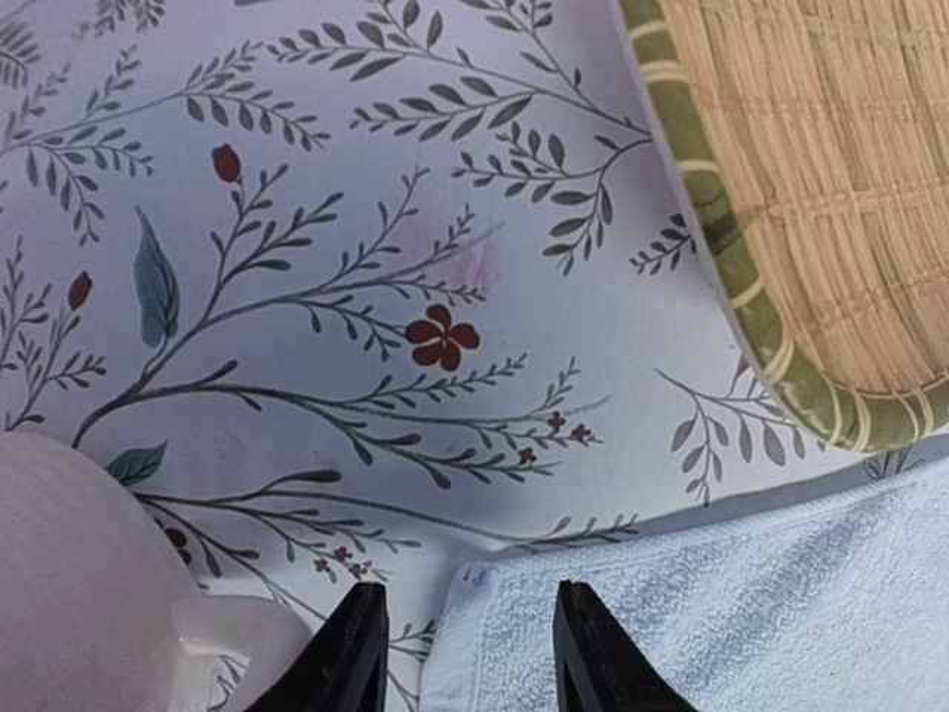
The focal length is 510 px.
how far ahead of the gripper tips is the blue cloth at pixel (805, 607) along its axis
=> ~0.015 m
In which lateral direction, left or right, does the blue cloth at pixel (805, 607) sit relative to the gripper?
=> Right
